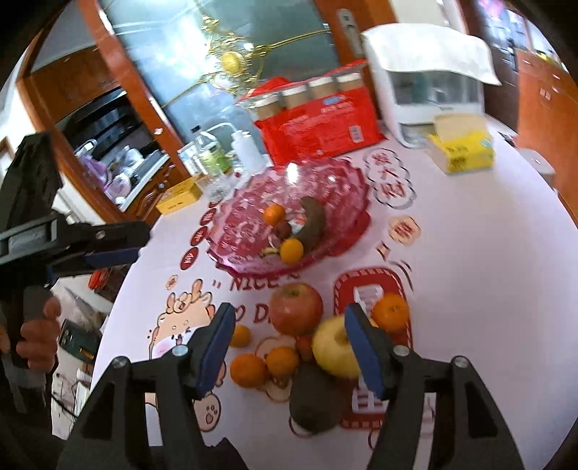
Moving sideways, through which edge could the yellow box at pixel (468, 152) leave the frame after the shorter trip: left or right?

right

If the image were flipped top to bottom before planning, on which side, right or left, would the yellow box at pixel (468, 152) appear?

right

